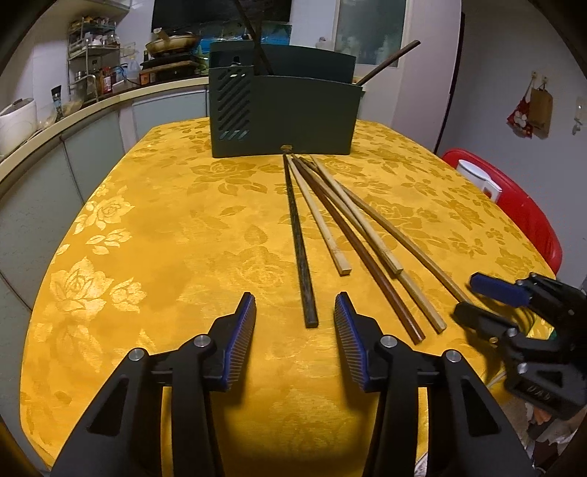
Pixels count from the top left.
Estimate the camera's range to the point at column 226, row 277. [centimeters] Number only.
14.3
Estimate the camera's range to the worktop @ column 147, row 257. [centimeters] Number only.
14.7
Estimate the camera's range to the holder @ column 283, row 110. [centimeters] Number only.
25.9
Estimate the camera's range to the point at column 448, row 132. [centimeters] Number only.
170.4
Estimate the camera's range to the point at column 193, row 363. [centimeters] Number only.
6.1
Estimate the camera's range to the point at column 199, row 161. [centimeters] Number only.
27.5
